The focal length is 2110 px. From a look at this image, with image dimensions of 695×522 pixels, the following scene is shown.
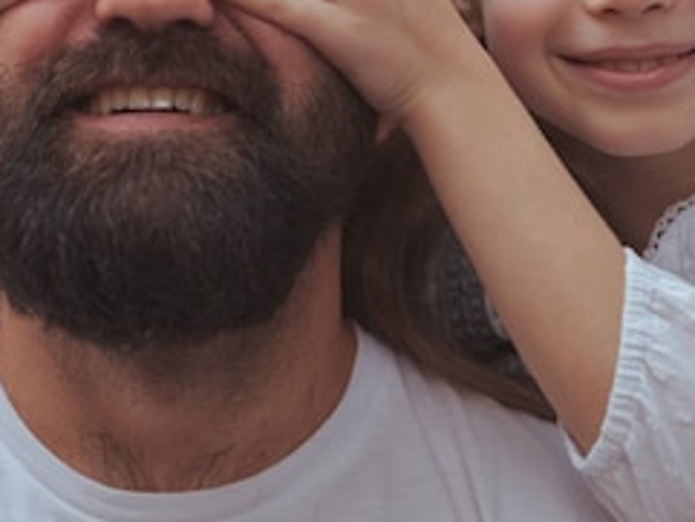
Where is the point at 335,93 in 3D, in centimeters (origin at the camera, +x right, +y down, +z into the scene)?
(-1, -9, 119)

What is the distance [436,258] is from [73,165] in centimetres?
35

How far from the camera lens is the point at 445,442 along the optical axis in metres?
1.29

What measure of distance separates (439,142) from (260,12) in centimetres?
12

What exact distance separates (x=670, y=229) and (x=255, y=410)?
32 centimetres

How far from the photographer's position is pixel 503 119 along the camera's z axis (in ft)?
3.80

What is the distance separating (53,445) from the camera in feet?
4.14

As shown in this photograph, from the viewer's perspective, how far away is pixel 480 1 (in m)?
1.43

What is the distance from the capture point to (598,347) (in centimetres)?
112

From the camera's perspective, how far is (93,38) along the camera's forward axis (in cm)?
115

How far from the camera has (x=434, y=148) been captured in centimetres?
116

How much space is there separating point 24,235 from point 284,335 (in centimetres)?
18

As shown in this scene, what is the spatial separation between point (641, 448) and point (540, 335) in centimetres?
8

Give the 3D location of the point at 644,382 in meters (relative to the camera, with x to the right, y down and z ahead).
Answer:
(0.16, 0.06, 1.11)

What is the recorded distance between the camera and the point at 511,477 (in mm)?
1266

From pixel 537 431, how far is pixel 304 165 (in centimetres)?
24

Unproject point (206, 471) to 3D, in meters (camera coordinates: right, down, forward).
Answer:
(-0.08, 0.12, 1.26)

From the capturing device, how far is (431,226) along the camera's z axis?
141 cm
